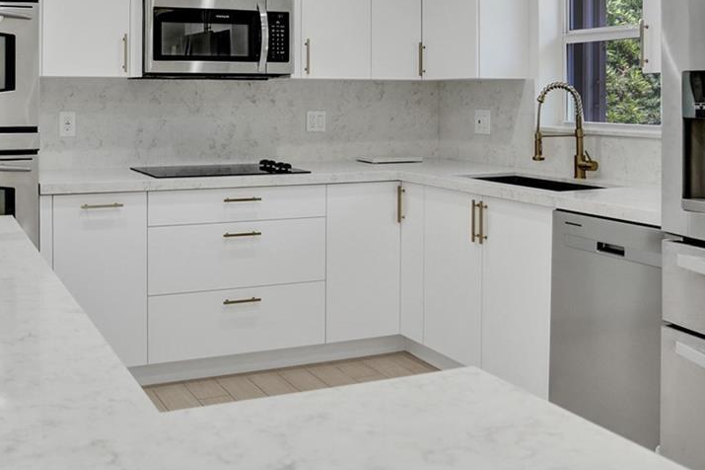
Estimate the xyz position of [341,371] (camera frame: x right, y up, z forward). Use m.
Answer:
(-0.06, -0.59, 3.97)

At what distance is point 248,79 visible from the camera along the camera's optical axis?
4085 millimetres

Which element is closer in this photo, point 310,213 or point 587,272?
point 587,272

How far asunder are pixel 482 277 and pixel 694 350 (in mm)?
1185

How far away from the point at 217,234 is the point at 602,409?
5.35ft

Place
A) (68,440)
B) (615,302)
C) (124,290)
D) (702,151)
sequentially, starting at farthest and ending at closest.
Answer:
(124,290)
(615,302)
(702,151)
(68,440)

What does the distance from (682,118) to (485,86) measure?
6.88 ft

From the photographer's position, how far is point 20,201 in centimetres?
332

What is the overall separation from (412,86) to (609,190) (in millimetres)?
1695

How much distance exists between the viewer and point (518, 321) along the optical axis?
338 cm

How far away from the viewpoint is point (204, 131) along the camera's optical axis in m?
4.24

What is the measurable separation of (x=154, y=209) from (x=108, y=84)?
33.2 inches

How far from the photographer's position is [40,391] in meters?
1.04

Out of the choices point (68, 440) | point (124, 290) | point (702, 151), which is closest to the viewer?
point (68, 440)

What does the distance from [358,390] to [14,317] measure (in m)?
0.67

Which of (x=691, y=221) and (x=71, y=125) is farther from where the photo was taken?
(x=71, y=125)

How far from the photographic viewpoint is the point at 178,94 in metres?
4.16

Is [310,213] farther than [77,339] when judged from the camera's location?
Yes

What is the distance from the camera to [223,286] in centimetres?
372

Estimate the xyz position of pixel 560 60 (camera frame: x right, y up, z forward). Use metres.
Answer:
(0.96, 0.82, 4.08)

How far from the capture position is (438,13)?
4.18 metres

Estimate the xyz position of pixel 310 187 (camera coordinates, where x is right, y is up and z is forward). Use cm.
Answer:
(-19, 22, 384)

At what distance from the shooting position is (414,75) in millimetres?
4308
